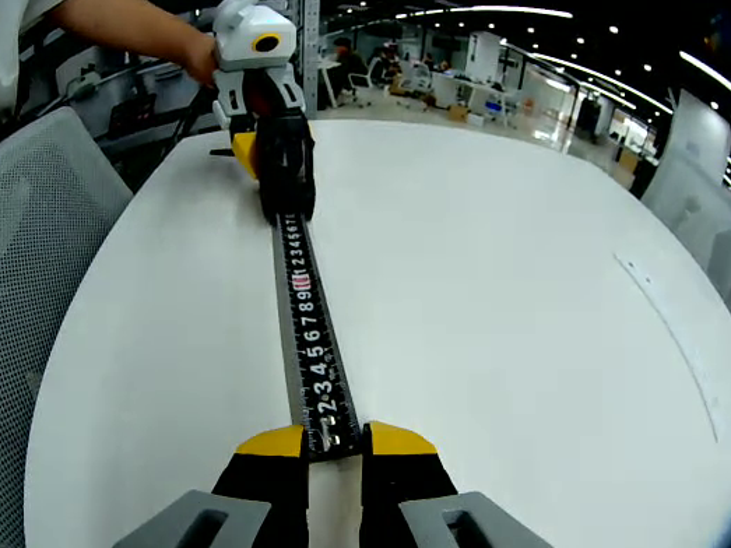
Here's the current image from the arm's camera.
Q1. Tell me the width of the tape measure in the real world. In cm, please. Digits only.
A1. 2.8

